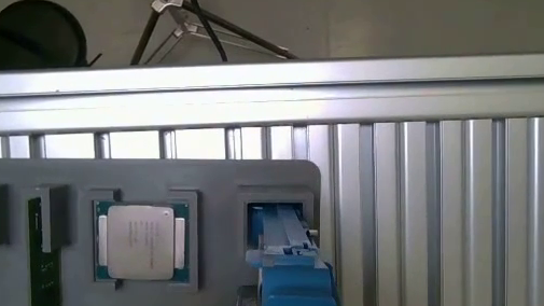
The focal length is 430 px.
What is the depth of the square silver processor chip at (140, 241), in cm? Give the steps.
True span ≈ 4.3 cm
Opposite edges: (140, 206), (140, 279)
Apparent span = 279 − 206 = 73 px
Distance from the camera = focal length × true span ÷ apparent span = 430 × 4.3 ÷ 73 = 25.3 cm
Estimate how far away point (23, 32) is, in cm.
98.4
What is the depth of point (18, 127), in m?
0.257
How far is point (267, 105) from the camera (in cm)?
26.0
